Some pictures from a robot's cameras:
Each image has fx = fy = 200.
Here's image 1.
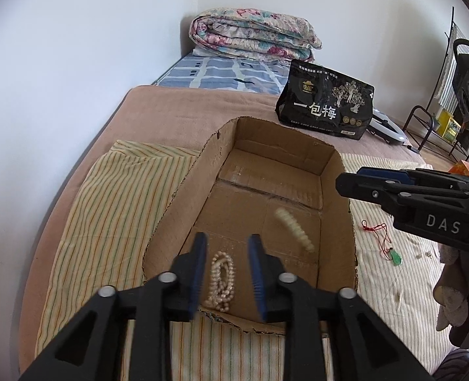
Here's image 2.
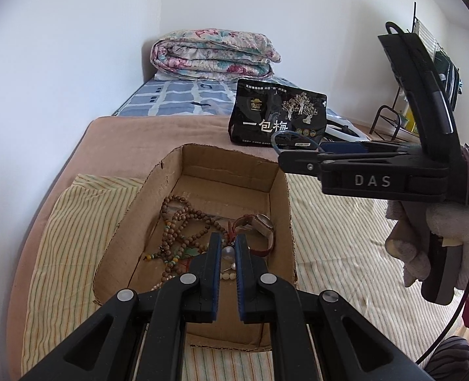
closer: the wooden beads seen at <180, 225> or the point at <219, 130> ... The wooden beads seen at <180, 225>.
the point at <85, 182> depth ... 0.284 metres.
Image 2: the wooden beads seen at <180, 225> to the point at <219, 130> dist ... 0.316 metres.
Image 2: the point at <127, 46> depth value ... 0.598 metres.
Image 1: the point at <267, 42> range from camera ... 0.897 metres.
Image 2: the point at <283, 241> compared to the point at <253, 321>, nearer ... The point at <253, 321>.
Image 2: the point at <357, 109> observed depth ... 1.785 metres.
